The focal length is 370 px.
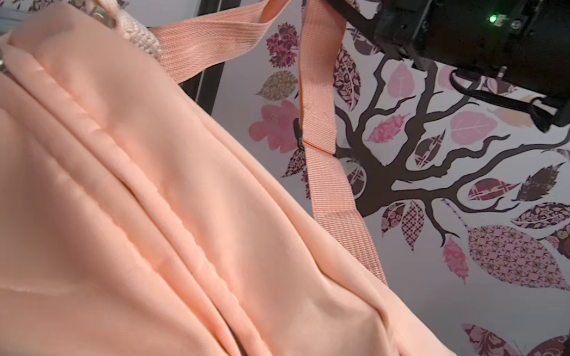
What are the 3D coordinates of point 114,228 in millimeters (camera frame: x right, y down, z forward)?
(-43, 12, 85)

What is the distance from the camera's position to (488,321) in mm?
737

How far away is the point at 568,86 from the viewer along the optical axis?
10.17 inches

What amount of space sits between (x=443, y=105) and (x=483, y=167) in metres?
0.12

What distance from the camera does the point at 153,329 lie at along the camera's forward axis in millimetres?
83

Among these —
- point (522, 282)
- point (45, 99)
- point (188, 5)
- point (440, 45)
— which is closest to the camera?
point (45, 99)

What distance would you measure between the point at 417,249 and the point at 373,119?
0.845 feet

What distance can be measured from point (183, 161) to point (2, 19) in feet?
1.94

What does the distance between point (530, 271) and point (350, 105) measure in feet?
1.39

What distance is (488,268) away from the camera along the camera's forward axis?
0.72 metres

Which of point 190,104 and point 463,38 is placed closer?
point 190,104

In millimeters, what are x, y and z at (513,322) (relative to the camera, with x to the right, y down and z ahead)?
(408, 249, 721)

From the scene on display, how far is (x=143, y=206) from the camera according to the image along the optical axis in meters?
0.09

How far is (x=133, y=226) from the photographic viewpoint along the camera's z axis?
87mm

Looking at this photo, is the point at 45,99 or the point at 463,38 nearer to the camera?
the point at 45,99

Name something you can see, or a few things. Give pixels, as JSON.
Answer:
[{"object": "peach bag", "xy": [50, 247]}]

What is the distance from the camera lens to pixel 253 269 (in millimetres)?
106

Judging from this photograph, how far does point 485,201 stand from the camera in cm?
70.8
